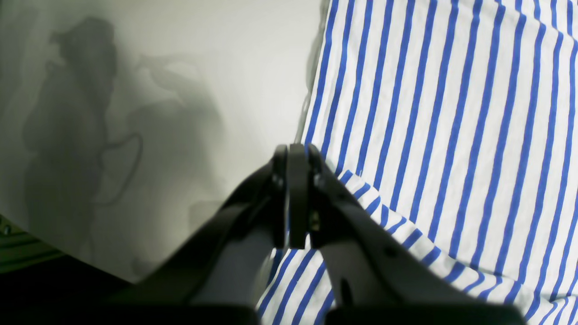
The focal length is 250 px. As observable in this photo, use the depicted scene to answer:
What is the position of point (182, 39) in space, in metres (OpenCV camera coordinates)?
(-0.111, -0.125, 0.243)

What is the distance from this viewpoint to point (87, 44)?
9.55 inches

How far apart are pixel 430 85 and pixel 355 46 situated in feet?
0.24

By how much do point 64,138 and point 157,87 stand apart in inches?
4.30

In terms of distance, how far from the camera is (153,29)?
0.794ft

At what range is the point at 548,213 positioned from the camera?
0.22 metres

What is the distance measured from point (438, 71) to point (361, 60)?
6.8 centimetres

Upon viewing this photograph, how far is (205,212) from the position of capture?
23.8cm

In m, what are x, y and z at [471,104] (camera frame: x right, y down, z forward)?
(0.158, -0.054, 0.217)

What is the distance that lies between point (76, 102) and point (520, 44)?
42.5 centimetres

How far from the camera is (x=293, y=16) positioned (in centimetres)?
22.7

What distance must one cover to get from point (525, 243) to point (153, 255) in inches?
13.86

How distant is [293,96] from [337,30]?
0.07 m

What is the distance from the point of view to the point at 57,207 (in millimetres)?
259

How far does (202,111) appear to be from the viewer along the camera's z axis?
0.24 metres

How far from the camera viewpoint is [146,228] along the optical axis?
0.25 metres

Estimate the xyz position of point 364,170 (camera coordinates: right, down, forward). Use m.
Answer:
(0.061, 0.005, 0.214)

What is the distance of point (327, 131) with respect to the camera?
0.22 meters
